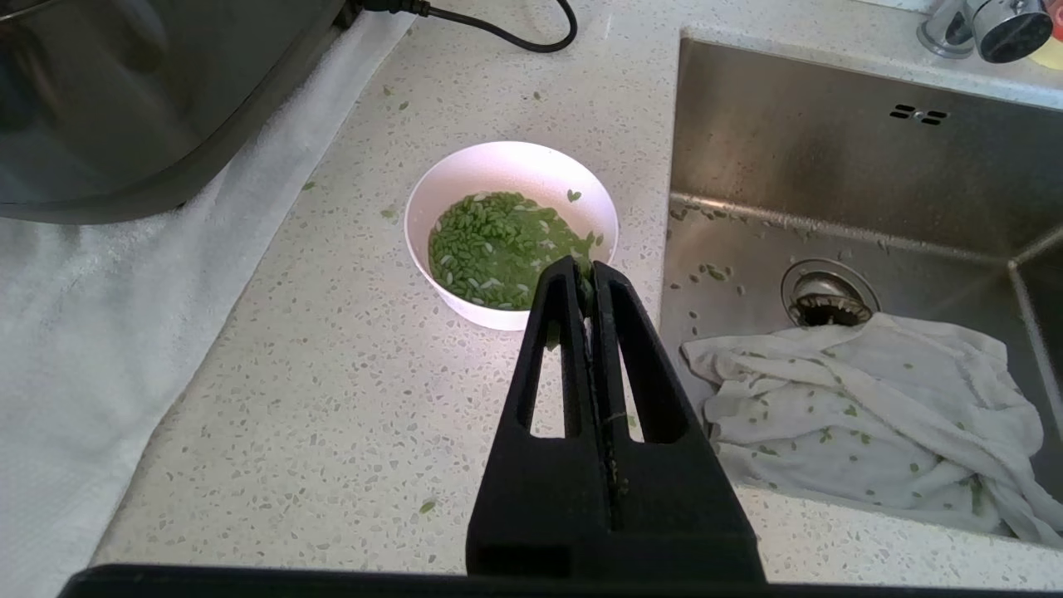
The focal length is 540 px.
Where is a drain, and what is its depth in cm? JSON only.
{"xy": [828, 296], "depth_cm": 62.7}
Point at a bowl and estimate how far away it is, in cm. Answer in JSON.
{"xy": [529, 169], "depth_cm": 35.7}
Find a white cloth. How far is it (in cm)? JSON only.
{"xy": [873, 416], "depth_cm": 52.2}
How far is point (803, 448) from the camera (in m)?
0.502
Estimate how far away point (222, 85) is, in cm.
31.6
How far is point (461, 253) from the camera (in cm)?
34.6
